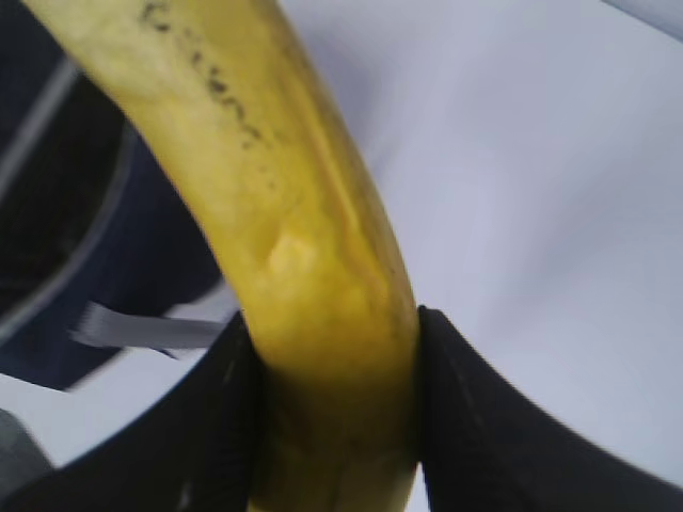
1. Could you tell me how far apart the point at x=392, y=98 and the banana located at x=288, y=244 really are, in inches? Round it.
15 in
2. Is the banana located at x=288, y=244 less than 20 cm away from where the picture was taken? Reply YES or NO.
YES
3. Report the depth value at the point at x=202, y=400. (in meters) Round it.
0.08 m
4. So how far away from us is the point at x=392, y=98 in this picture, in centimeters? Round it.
45 cm
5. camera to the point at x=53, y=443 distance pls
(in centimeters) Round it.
49 cm
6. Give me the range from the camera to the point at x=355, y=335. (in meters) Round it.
0.09 m
